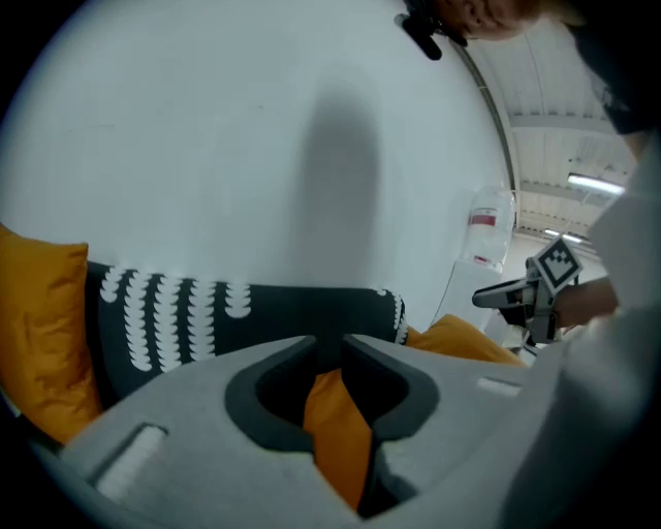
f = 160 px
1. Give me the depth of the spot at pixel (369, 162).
0.367 meters.
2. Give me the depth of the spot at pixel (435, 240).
0.611 meters.
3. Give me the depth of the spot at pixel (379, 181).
0.397 meters.
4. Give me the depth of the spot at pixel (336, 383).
0.282 meters.
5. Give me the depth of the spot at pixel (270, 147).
0.258 meters.
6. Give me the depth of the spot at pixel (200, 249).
0.249 meters.
